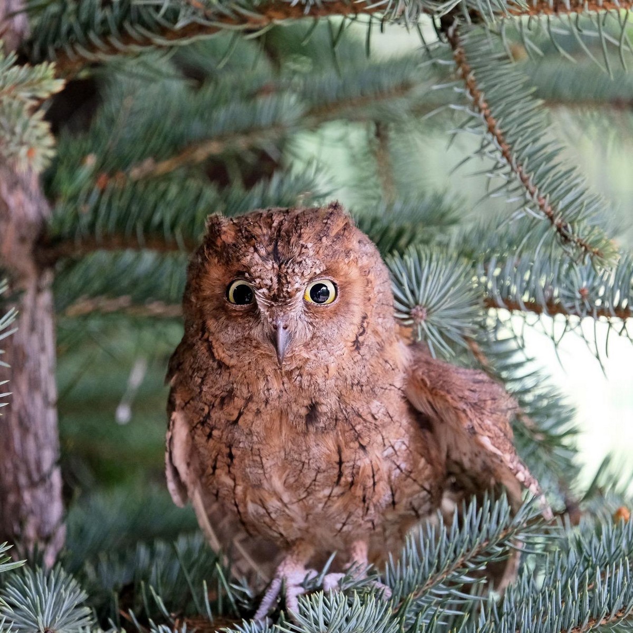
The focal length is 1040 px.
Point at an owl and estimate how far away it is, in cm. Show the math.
Position in the image: (317, 405)
Endpoints: (213, 215), (501, 582)
Size in pixels = √((501 - 213)² + (582 - 215)²) = 467 px
True size ≈ 16.5 cm
Distance = focal length · true size / size in pixels = 1040 · 16.5 / 467 = 36.7 cm
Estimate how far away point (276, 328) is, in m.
0.346
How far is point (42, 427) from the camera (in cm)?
38.9
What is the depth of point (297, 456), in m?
0.367
